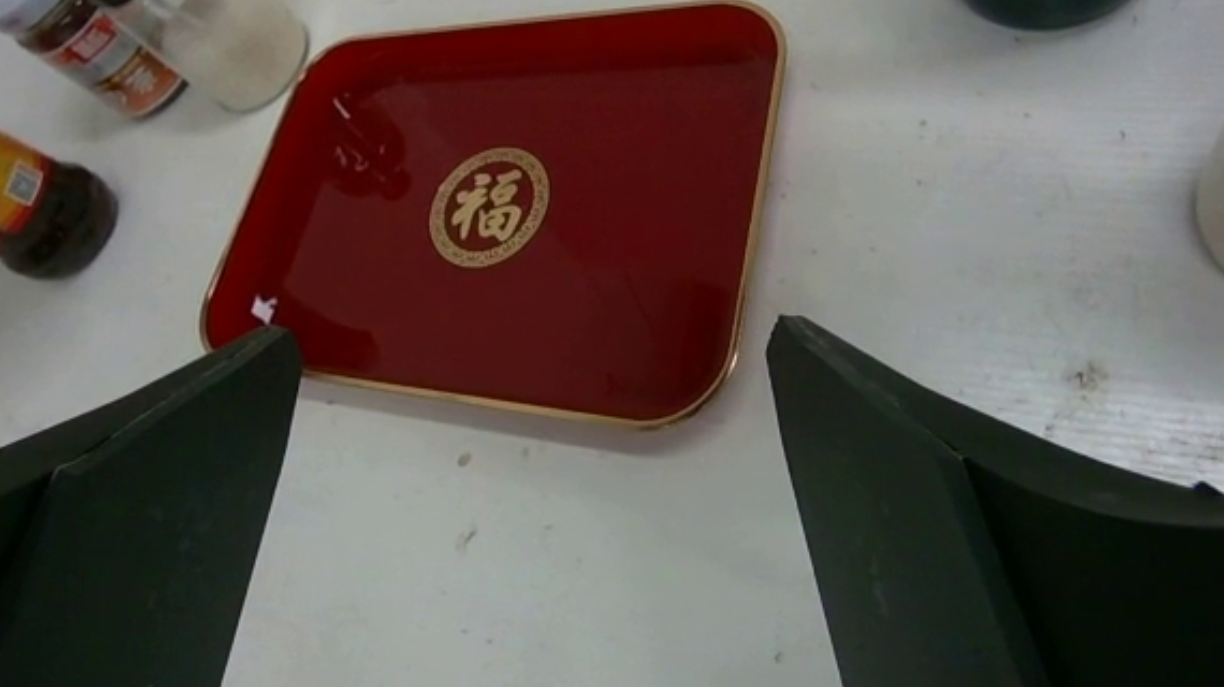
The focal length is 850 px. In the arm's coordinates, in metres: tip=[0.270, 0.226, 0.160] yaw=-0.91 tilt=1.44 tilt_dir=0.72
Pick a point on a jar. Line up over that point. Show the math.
Jar: at (28, 3)
Where the gripper would land: (740, 514)
Offset right in the picture ≈ -0.299 m
Offset up in the picture ≈ 0.258 m
Picture right, in the arm's axes = (cos(yaw), sin(yaw)) = (cos(-0.91), sin(-0.91)) = (0.614, -0.790)
Picture up, in the arm's axes = (-sin(yaw), cos(yaw)) = (0.790, 0.614)
Move = offset right × picture right + offset up × picture up = -0.299 × (0.614, -0.790) + 0.258 × (0.790, 0.614) = (0.020, 0.395) m
Target = tip + move = (0.270, 0.226) + (0.020, 0.395) = (0.290, 0.621) m
Distance to move = √(0.020² + 0.395²) = 0.396 m
Lined up already (within 0.02 m)? 0.396 ≥ 0.02, so no
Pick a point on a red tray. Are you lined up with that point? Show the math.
Red tray: at (501, 213)
Where the gripper would land: (740, 514)
Offset right in the picture ≈ -0.081 m
Offset up in the picture ≈ 0.127 m
Picture right, in the arm's axes = (cos(yaw), sin(yaw)) = (cos(-0.91), sin(-0.91)) = (0.614, -0.790)
Picture up, in the arm's axes = (-sin(yaw), cos(yaw)) = (0.790, 0.614)
Move = offset right × picture right + offset up × picture up = -0.081 × (0.614, -0.790) + 0.127 × (0.790, 0.614) = (0.051, 0.142) m
Target = tip + move = (0.270, 0.226) + (0.051, 0.142) = (0.321, 0.368) m
Distance to move = √(0.051² + 0.142²) = 0.151 m
Lined up (within 0.02 m)? 0.151 ≥ 0.02, so no
